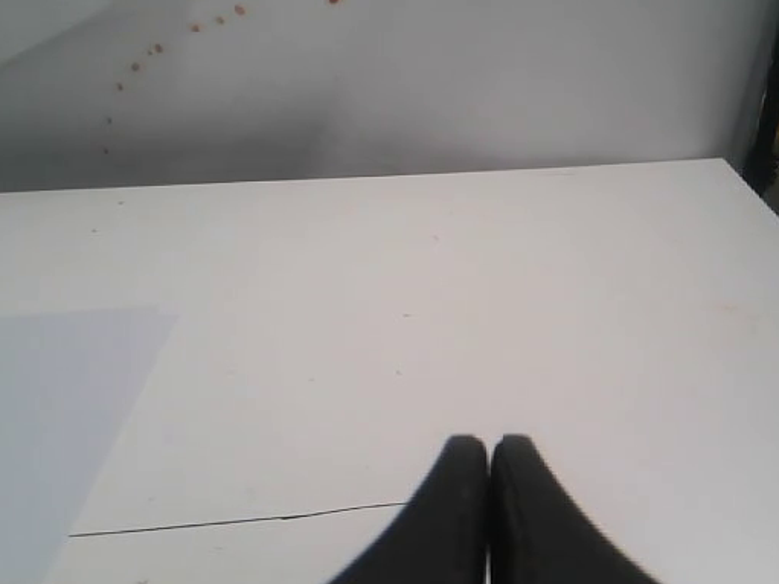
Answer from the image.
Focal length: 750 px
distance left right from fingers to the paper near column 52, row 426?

22.5 cm to the left

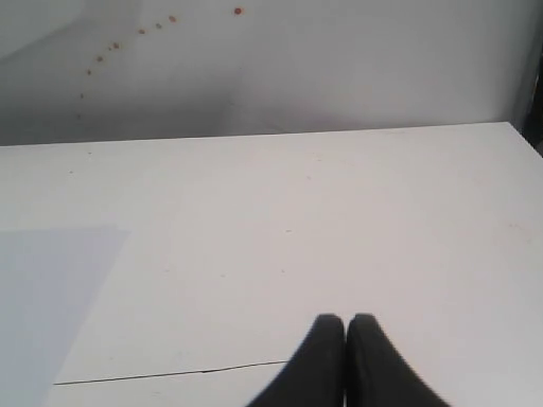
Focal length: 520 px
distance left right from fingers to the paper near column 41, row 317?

22.0 cm to the left

